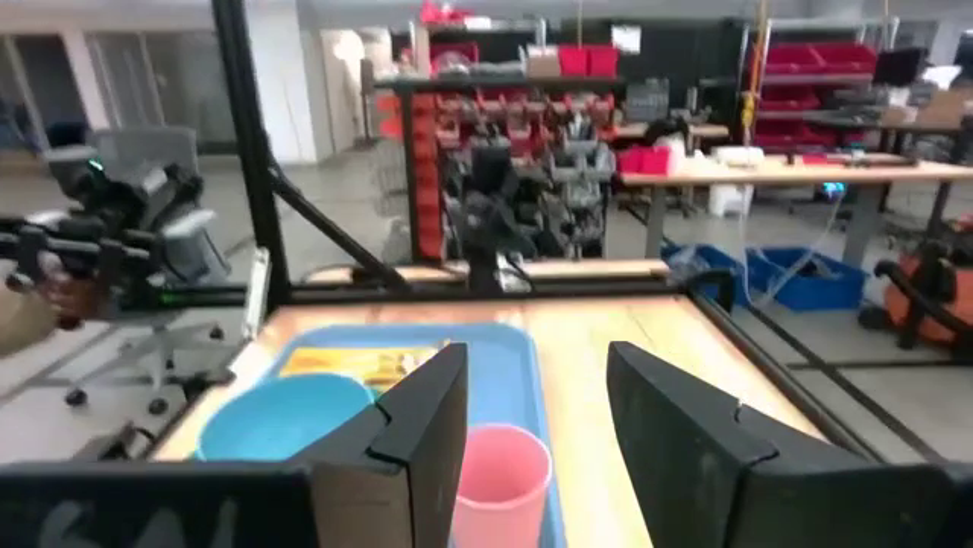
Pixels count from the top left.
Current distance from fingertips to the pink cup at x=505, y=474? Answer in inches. 11.8
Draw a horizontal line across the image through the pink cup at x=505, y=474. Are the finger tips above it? yes
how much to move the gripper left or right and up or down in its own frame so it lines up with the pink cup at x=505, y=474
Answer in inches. right 0.1, down 8.7
